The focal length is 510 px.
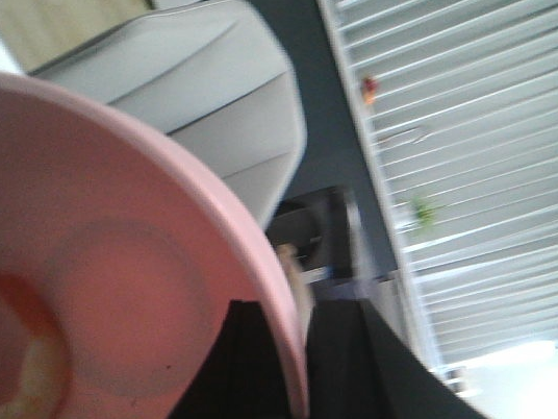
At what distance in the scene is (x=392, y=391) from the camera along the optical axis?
0.082 m

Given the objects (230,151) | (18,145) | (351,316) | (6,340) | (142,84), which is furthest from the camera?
(230,151)

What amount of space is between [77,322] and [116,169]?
6.0cm

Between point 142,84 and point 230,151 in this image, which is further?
point 230,151

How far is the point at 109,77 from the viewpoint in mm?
883

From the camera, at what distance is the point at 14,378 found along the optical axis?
0.163 metres

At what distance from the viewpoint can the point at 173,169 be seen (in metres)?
0.107

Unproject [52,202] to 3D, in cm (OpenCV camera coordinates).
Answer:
(-6.8, -0.2, 15.6)

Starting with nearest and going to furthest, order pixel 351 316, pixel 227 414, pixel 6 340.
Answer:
pixel 227 414, pixel 351 316, pixel 6 340

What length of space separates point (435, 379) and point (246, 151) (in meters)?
0.987

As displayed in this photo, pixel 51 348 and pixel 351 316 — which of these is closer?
pixel 351 316

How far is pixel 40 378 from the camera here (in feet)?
0.544

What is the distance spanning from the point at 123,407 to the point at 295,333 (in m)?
0.095

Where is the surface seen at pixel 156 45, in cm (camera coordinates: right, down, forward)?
(-20.4, -27.5, 86.2)

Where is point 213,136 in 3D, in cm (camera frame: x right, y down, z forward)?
(-13.2, -15.0, 104.4)

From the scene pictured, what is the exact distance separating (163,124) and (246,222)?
3.110 ft

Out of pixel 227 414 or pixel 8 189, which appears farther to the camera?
pixel 8 189

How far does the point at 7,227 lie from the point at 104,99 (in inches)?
32.72

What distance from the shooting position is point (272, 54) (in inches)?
40.13

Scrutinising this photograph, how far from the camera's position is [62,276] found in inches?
6.64

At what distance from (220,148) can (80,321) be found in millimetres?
896

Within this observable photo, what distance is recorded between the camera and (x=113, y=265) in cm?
16.6

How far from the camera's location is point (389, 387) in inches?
3.27
